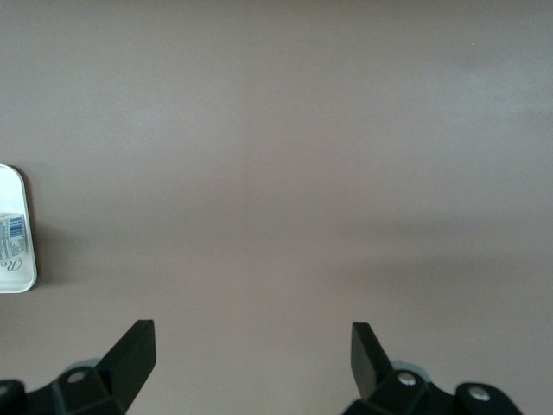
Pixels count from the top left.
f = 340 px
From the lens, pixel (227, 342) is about 58.1 cm away.
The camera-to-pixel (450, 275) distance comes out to 55.2 cm.
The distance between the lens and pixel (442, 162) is 52.7 cm.
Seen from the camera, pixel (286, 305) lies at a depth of 56.8 cm.
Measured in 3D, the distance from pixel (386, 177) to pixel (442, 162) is 9.1 cm.
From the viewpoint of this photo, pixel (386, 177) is 53.3 cm away.
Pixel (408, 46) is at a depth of 50.3 cm.
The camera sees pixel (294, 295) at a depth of 56.5 cm.
